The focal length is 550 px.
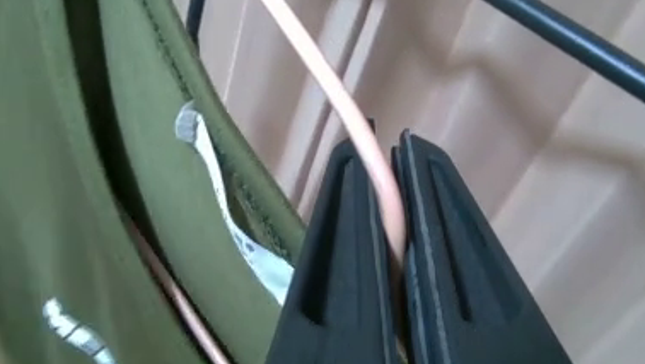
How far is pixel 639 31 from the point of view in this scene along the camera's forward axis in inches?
20.44

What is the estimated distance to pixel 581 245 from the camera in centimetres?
62.2

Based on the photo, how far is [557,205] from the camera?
0.642 m

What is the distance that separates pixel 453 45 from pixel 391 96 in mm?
125

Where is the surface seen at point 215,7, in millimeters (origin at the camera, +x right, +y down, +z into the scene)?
(-187, -310, 994)

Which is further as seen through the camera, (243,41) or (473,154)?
(243,41)

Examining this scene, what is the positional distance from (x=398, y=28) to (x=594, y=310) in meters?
0.433

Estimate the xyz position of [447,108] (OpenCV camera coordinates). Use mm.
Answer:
(163, -93, 702)

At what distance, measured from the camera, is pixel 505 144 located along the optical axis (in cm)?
67.5

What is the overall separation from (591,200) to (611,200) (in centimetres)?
2.4

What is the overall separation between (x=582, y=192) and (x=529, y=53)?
16.6 cm

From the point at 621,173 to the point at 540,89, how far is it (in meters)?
0.131

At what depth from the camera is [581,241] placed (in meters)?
0.619

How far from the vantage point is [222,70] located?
1041 mm

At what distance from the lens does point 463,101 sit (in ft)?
2.186

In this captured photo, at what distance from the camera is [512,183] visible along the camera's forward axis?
70.0 centimetres

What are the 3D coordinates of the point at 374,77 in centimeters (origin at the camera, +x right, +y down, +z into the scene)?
(7.5, -14.4, 76.5)

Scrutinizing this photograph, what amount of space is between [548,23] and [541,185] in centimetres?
31.0

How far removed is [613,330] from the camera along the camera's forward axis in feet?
2.162
